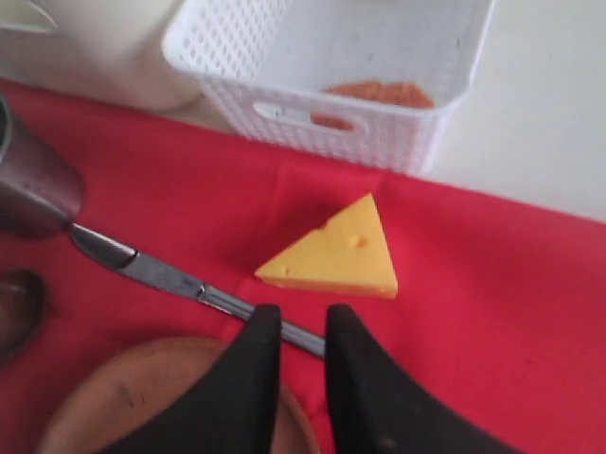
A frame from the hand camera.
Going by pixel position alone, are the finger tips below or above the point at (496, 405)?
In the camera image, the finger tips are above the point at (496, 405).
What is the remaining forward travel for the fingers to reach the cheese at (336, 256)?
I'd say 104 millimeters.
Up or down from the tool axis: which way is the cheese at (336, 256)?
It's down.
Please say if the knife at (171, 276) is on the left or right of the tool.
Going by the photo, left.
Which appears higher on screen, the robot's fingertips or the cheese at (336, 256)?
In the picture, the cheese at (336, 256) appears higher than the robot's fingertips.
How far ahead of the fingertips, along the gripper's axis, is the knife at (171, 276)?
141 millimeters in the pointing direction.
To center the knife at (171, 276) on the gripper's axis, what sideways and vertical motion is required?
Move 75 millimeters to the left and 58 millimeters down.
